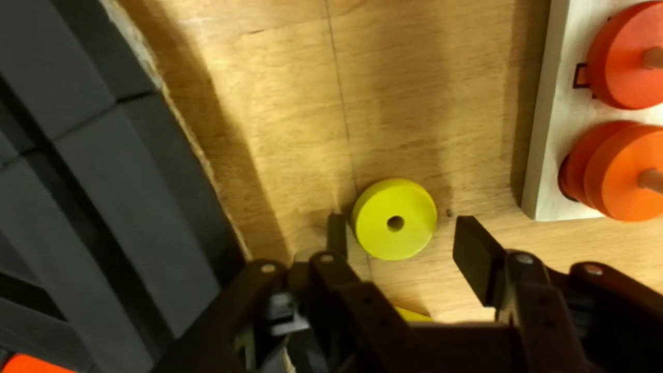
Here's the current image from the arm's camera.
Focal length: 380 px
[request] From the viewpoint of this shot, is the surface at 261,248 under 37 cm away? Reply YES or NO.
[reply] YES
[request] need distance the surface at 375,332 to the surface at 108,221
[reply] They're about 9.0 cm apart.
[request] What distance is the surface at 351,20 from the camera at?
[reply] Roughly 14.5 cm from the viewpoint.
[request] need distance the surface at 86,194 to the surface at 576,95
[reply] I get 17.7 cm.
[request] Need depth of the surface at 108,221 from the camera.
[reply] Estimated at 12.0 cm.
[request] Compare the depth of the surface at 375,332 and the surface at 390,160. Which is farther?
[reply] The surface at 390,160 is farther.
